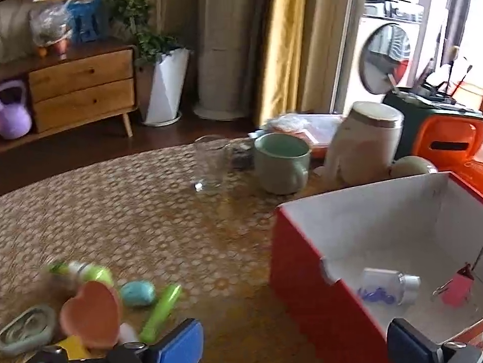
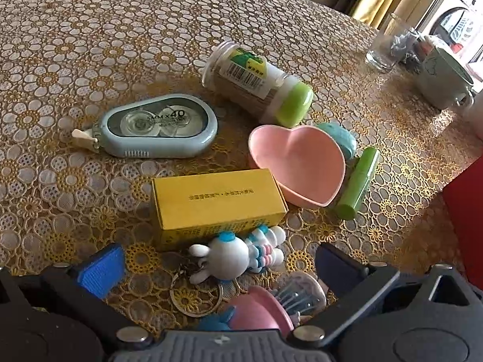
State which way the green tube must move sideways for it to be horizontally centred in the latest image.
left

